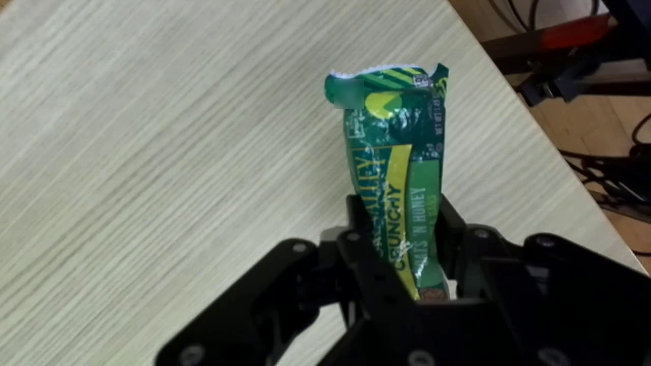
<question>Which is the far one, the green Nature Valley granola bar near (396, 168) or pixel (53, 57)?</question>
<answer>I think pixel (53, 57).</answer>
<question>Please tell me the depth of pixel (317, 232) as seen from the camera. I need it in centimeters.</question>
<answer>Roughly 24.5 cm from the viewpoint.</answer>
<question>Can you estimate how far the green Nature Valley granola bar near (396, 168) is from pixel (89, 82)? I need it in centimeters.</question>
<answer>Approximately 17.8 cm.</answer>
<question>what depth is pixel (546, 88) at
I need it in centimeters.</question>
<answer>Depth: 28.9 cm.</answer>
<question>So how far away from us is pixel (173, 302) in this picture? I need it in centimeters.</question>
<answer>Around 24.5 cm.</answer>
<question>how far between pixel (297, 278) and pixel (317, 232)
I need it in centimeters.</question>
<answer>Roughly 13.0 cm.</answer>
